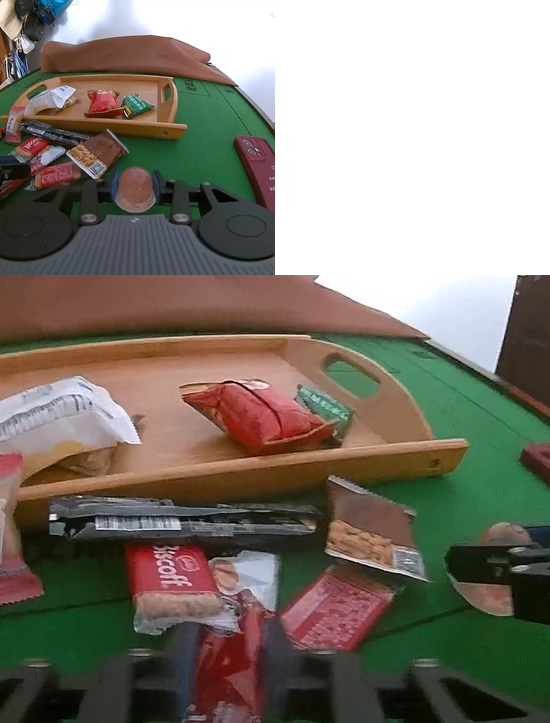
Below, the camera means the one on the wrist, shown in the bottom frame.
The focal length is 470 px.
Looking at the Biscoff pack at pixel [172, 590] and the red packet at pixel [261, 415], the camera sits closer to the Biscoff pack.
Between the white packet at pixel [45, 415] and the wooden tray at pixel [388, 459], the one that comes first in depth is the white packet.
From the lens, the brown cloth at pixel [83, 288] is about 52.5 cm away.
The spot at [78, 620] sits 18.6 cm from the camera.
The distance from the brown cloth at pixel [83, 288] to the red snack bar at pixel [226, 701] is 56.2 cm.
